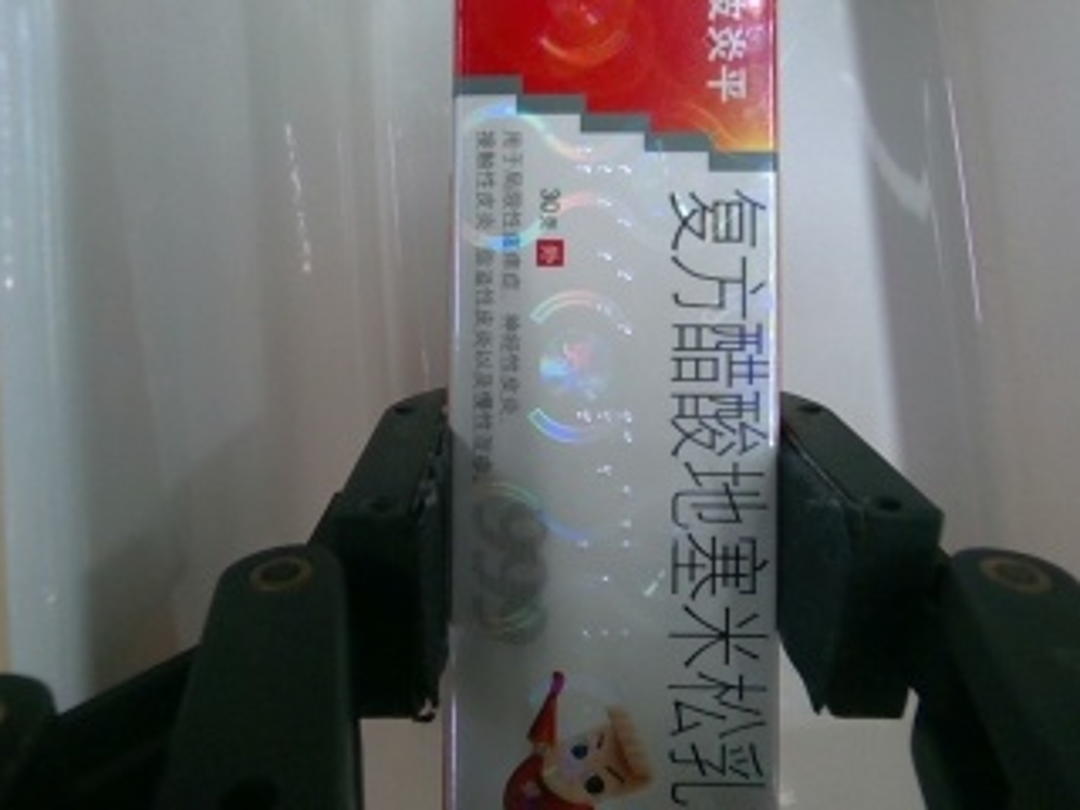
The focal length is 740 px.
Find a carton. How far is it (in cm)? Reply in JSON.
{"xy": [609, 420], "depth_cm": 8.8}
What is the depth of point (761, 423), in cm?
8.8
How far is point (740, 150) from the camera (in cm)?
8.9
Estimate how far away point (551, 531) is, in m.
0.087
